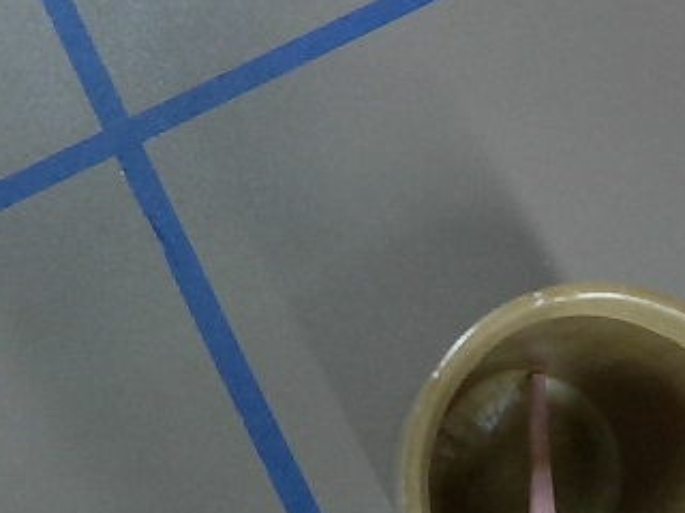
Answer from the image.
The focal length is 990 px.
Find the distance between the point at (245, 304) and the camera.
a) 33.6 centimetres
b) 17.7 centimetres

a) 33.6 centimetres

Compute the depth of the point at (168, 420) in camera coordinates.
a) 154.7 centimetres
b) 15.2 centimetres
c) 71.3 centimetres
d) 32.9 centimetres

d) 32.9 centimetres

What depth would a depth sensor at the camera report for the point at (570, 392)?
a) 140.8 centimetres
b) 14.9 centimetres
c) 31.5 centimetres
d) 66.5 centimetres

c) 31.5 centimetres

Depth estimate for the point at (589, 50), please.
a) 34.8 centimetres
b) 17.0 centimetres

a) 34.8 centimetres

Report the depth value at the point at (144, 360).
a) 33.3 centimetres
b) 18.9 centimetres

a) 33.3 centimetres

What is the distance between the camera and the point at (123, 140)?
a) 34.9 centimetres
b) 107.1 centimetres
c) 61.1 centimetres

a) 34.9 centimetres

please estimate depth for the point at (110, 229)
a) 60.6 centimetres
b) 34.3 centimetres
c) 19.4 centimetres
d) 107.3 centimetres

b) 34.3 centimetres

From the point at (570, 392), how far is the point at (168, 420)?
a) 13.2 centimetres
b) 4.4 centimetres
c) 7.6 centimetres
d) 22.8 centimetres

a) 13.2 centimetres

